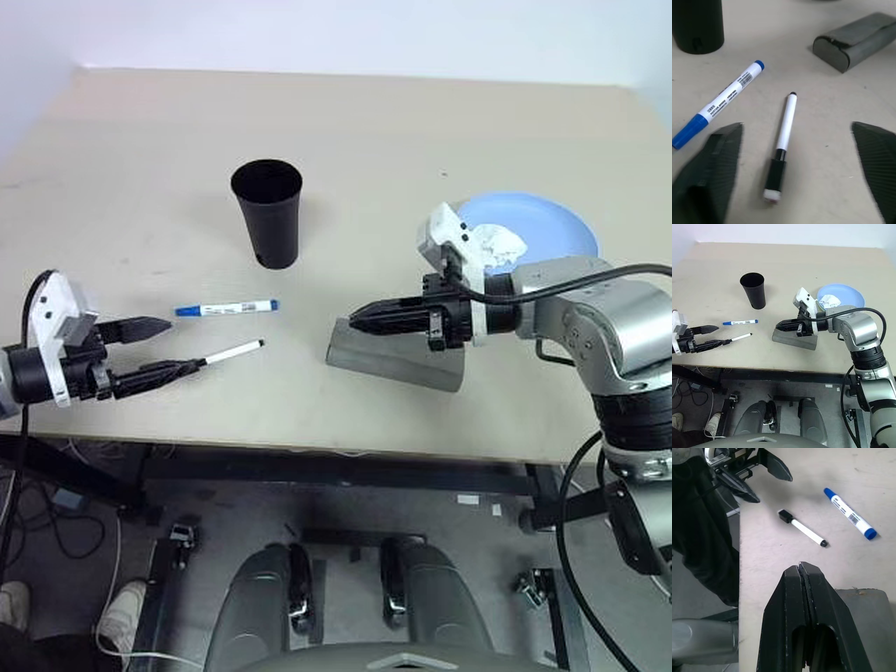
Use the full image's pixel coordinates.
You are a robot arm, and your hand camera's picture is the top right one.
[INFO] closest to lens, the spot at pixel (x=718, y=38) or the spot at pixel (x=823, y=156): The spot at pixel (x=823, y=156).
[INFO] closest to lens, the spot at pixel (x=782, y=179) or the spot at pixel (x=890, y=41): The spot at pixel (x=782, y=179).
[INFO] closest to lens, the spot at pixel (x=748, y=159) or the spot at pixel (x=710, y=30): The spot at pixel (x=748, y=159).
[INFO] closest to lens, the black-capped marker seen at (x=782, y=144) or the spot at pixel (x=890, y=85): The black-capped marker seen at (x=782, y=144).
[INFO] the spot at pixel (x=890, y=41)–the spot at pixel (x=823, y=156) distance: 23.6 cm.
